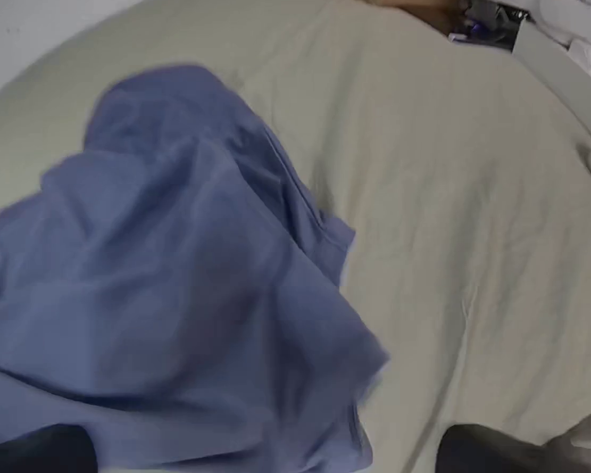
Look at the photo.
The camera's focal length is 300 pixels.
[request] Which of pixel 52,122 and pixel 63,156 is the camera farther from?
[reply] Checking pixel 52,122 against pixel 63,156, the farther from the camera turns out to be pixel 52,122.
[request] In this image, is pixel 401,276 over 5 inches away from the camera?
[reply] yes
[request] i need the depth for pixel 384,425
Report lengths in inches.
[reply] The camera sees pixel 384,425 at a depth of 5.7 inches.
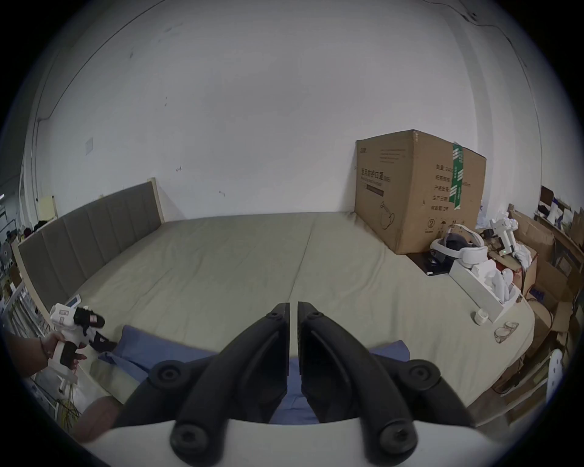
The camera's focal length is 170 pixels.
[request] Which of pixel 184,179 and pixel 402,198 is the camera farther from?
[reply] Checking pixel 184,179 against pixel 402,198, the farther from the camera turns out to be pixel 184,179.
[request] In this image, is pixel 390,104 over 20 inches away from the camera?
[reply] yes
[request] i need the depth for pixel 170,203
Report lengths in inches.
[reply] The camera sees pixel 170,203 at a depth of 44.9 inches.
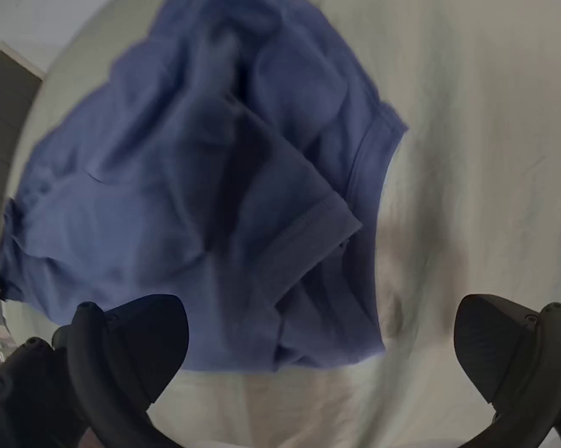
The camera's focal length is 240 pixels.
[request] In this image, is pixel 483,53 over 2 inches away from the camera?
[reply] yes
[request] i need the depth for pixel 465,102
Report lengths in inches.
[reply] The camera sees pixel 465,102 at a depth of 3.9 inches.
